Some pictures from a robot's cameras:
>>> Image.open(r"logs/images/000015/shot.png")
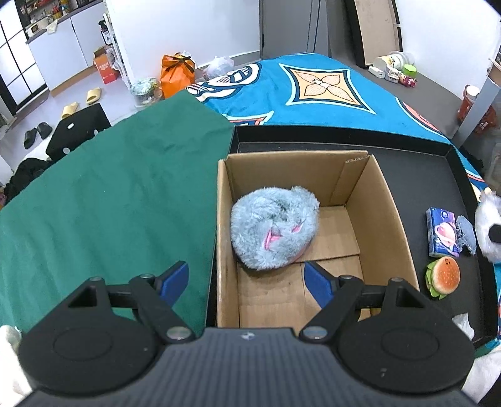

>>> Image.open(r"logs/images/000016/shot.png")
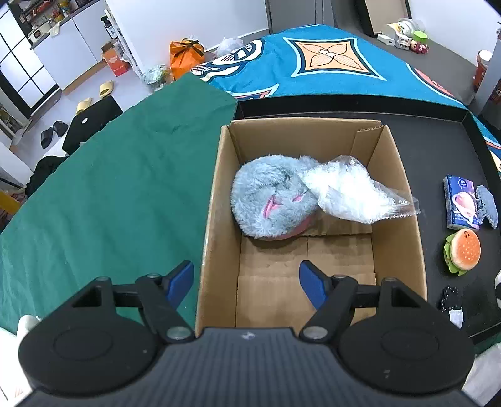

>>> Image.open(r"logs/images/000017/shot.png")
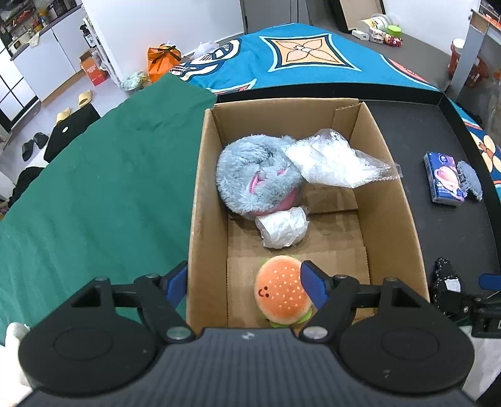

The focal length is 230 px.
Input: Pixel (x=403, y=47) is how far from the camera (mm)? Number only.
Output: 489
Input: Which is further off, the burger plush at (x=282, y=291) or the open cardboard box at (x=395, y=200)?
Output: burger plush
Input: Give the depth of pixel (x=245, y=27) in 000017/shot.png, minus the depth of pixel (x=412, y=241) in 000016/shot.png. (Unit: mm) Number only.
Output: 1170
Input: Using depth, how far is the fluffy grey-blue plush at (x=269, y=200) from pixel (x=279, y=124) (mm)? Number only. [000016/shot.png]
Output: 70
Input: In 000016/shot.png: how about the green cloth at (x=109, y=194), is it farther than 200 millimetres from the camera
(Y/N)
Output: Y.
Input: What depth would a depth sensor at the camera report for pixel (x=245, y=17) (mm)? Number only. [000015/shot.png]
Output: 1157
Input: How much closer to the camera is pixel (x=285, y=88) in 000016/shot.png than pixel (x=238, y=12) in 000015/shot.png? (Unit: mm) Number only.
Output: 730
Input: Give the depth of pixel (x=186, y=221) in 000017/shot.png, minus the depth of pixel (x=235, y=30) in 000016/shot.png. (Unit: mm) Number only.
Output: -929
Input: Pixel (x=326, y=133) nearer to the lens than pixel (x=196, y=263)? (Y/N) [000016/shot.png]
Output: Y.
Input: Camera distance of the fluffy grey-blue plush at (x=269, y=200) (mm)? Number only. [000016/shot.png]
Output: 201
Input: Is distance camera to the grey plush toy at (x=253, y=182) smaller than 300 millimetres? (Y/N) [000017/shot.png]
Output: Y.
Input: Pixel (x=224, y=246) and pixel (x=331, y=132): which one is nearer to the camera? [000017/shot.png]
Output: pixel (x=331, y=132)
